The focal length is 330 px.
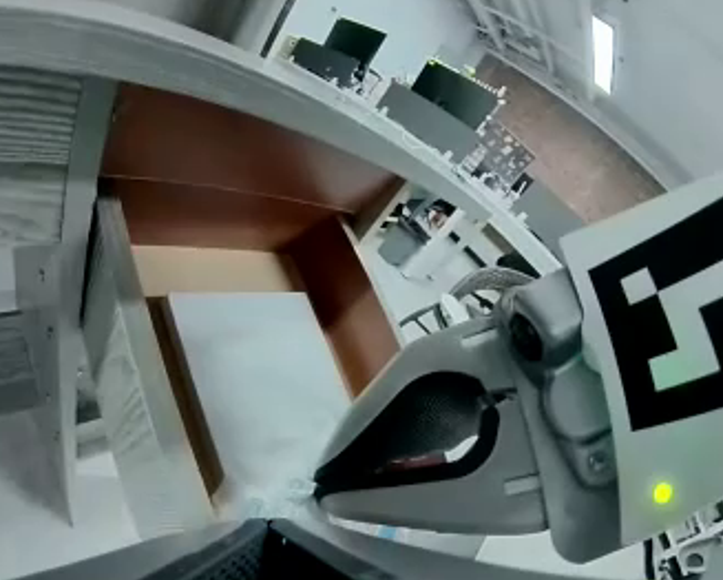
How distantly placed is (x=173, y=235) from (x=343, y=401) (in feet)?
0.524

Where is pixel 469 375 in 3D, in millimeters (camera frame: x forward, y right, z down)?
(138, 45, 33)

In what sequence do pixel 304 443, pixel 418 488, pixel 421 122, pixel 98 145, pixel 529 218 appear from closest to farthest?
pixel 98 145 < pixel 418 488 < pixel 304 443 < pixel 529 218 < pixel 421 122

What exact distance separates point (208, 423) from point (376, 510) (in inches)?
3.49

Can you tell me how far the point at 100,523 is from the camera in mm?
379

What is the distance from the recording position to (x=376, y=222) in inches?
10.72

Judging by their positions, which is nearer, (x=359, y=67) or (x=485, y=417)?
(x=485, y=417)

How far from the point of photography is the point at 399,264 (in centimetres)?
247.9

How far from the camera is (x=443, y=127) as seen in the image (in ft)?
7.362

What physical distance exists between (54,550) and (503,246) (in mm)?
5008

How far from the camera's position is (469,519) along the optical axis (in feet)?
0.347

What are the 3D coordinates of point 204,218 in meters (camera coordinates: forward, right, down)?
(0.198, -0.096, -0.049)

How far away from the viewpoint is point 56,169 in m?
0.087

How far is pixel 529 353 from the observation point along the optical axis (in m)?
0.116

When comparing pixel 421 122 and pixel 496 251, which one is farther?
pixel 496 251

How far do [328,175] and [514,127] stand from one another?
550.8 cm

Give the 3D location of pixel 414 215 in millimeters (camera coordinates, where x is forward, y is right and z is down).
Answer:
(2889, 444, -612)

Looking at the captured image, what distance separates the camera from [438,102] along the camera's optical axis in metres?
2.307

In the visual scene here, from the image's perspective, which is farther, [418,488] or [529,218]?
[529,218]

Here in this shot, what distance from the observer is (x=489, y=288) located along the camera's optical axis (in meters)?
1.266

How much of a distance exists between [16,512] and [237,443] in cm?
60.3

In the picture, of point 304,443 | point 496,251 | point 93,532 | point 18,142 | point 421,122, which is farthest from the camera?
point 496,251

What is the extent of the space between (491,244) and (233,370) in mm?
4941
